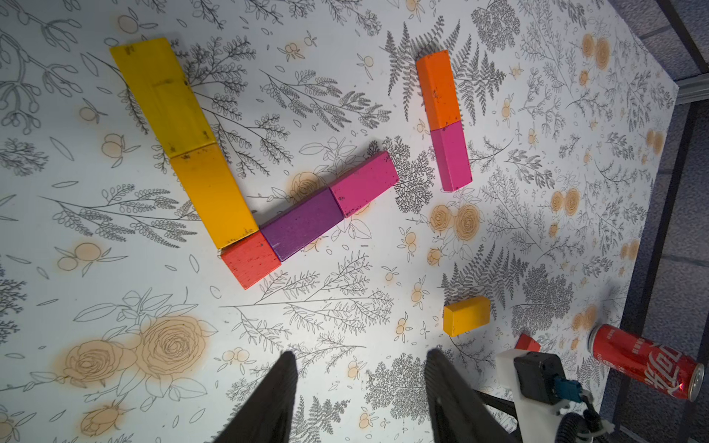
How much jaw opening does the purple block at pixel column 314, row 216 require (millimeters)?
29
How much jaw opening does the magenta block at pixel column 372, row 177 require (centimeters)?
2.9
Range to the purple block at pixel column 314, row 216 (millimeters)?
195
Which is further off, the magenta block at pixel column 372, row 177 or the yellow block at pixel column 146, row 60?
magenta block
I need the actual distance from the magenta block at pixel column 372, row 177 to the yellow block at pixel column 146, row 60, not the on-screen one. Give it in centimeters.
15.9
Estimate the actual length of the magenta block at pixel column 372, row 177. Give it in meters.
0.059
